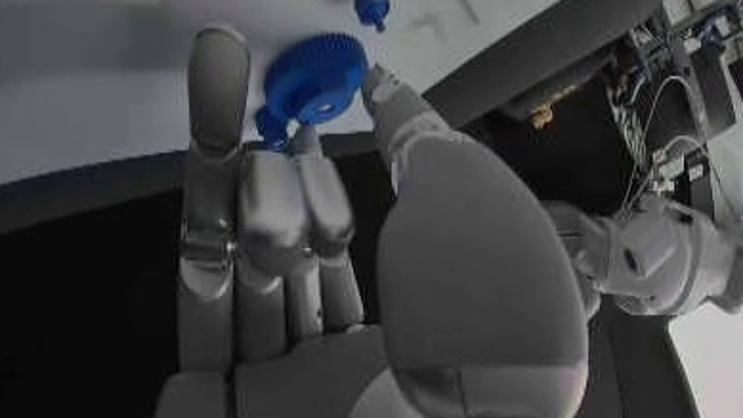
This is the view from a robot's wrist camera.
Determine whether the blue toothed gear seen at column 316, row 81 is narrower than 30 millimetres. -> no
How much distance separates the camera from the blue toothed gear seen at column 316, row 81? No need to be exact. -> 12 centimetres, roughly.
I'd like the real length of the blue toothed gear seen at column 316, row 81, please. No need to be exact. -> Looks like 6 centimetres.
